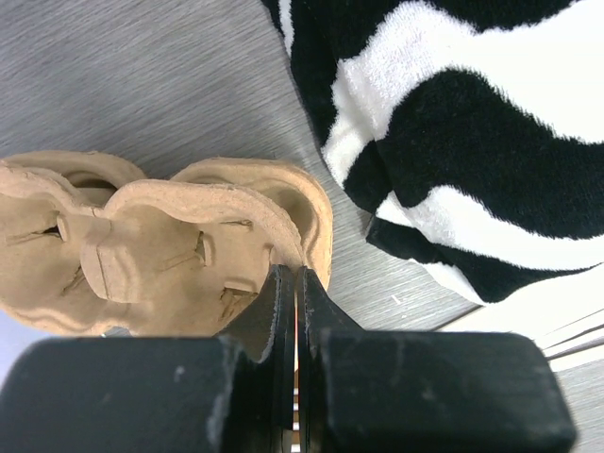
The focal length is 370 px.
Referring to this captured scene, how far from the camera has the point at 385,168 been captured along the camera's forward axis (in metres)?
0.231

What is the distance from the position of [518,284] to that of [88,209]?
22.8 centimetres

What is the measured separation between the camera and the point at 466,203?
17.2 cm

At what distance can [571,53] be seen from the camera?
0.388 feet

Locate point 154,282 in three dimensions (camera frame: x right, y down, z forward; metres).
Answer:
(-0.075, 0.027, 0.186)

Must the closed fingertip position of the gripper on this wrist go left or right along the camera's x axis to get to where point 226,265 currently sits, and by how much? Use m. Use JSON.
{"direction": "left", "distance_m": 0.039}

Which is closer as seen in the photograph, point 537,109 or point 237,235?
point 537,109

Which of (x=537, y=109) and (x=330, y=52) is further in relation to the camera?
(x=330, y=52)

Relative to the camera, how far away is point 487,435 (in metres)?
0.029

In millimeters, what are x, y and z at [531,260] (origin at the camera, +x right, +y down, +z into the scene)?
(114, 16, 184)

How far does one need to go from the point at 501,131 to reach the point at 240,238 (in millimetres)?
128

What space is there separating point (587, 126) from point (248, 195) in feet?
0.413

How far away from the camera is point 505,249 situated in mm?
184

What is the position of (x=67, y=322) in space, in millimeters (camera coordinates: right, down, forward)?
(-119, 47, 185)

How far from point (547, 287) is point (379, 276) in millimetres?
133

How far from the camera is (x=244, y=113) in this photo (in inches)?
10.22

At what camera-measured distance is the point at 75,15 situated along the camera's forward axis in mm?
243

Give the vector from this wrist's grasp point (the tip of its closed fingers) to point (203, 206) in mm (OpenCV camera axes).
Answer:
(-36, -27, -3)

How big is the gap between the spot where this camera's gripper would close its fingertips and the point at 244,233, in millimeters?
52

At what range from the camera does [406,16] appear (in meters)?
0.132

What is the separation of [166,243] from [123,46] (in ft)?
0.499

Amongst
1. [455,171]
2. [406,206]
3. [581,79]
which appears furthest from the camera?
[406,206]

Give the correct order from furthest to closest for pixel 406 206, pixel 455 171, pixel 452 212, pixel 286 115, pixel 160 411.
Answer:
1. pixel 286 115
2. pixel 406 206
3. pixel 452 212
4. pixel 455 171
5. pixel 160 411

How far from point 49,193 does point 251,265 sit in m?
0.101

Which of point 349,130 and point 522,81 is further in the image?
point 349,130

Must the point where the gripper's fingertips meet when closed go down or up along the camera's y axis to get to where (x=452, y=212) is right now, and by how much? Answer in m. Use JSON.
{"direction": "up", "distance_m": 0.026}

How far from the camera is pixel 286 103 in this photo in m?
0.257
